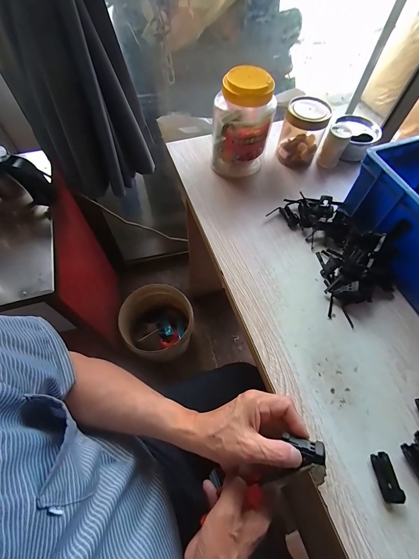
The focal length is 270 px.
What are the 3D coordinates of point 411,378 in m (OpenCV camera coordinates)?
(0.284, 0.140, 0.375)

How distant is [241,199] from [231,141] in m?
0.111

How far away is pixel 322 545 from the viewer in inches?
24.03

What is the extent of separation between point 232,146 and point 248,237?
0.174 m

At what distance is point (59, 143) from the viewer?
33.71 inches

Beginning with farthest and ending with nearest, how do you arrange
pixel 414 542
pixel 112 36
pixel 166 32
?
pixel 166 32 → pixel 112 36 → pixel 414 542

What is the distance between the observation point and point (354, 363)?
38.5 centimetres

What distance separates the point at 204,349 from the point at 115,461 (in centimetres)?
81.8

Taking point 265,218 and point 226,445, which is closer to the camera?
point 226,445

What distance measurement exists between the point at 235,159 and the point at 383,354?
426 mm

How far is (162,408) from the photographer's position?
335mm

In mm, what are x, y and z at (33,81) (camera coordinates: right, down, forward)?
(-424, -476, 639)

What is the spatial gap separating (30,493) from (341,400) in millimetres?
354

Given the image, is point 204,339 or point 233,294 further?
point 204,339

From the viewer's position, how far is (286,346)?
395mm

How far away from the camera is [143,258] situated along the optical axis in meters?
1.274

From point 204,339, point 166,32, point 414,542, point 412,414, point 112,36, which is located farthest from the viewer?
point 204,339

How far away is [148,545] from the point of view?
0.276 meters

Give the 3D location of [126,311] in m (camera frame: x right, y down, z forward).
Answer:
(-0.300, 0.115, 0.964)

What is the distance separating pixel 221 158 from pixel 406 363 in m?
0.481

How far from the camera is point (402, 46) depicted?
1.703m

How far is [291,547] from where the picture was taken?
2.524 ft
